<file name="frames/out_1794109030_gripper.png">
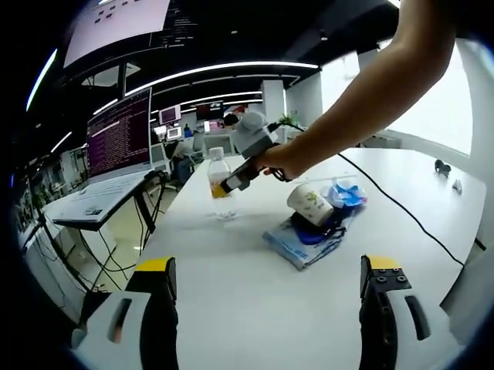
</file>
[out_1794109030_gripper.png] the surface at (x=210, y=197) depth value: 0.538 m
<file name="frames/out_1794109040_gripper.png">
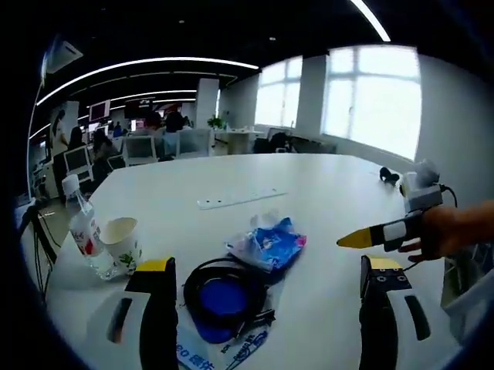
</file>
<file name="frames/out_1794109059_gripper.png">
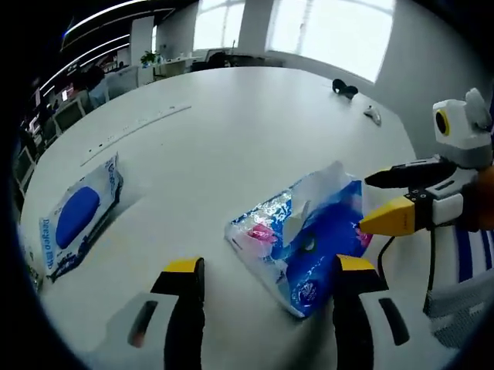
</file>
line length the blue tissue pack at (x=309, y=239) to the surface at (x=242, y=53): 3.212 m
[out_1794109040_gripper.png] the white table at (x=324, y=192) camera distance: 0.589 m
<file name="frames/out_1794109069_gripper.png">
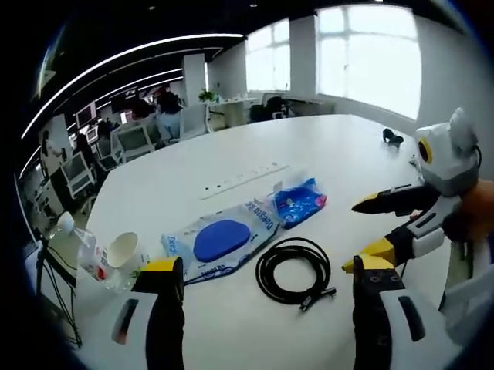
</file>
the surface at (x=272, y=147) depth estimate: 0.659 m
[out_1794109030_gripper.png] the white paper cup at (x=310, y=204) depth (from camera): 0.315 m
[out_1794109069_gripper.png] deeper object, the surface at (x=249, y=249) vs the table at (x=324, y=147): the table at (x=324, y=147)
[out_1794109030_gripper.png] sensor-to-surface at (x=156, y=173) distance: 0.364 m
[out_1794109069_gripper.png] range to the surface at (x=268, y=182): 0.448 m
